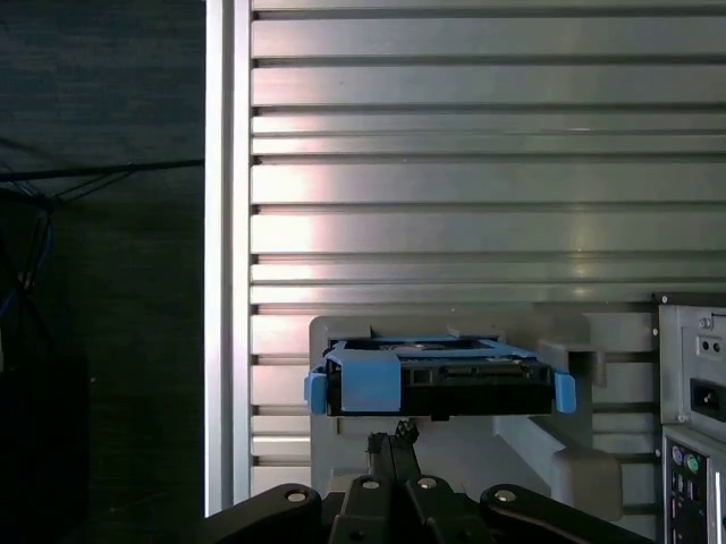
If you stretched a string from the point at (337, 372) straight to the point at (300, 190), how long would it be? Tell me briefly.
Estimated: 19.7 cm.
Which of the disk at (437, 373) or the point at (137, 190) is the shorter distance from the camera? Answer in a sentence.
The disk at (437, 373) is nearer the lens.
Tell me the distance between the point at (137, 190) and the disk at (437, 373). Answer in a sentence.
I get 122.7 cm.
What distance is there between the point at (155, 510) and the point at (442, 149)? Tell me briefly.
About 124.3 cm apart.
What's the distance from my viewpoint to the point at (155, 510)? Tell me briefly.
Looks like 116.9 cm.
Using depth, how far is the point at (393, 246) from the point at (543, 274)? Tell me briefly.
approx 12.2 cm
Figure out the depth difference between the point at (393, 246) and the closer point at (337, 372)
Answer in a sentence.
It's 15.6 cm deeper.
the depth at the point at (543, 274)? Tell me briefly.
Depth: 35.6 cm.
